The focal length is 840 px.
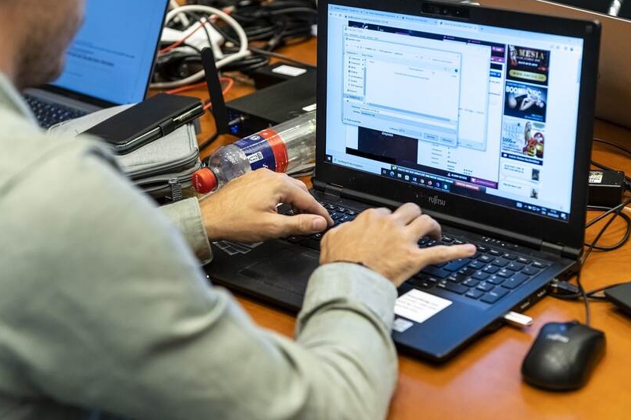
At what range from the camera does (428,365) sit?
0.98 m

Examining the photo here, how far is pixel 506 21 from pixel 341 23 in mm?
264

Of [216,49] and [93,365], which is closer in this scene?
[93,365]

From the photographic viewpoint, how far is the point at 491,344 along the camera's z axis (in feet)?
3.31

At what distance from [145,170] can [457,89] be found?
521 millimetres

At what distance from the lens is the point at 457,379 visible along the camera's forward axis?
952 mm

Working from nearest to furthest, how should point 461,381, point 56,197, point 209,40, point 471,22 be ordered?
point 56,197
point 461,381
point 471,22
point 209,40

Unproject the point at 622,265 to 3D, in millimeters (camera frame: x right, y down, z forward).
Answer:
(425, 77, 1163)

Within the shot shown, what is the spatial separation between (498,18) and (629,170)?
19.6 inches

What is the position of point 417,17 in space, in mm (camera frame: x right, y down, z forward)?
(141, -266, 1162)

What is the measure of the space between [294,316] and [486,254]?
277 mm

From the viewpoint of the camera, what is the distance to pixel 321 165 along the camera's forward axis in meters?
1.35

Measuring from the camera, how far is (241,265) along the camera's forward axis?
119cm

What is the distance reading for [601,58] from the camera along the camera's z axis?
141 centimetres

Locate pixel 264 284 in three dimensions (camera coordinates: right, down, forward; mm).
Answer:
(-69, 101, 1137)

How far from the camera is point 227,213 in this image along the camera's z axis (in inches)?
47.8

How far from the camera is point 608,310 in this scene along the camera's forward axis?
1.07 m

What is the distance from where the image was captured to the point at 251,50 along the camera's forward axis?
2.05m

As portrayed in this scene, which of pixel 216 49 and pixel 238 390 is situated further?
pixel 216 49

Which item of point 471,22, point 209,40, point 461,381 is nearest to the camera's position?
point 461,381

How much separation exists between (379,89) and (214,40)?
938mm

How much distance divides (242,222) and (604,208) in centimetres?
57
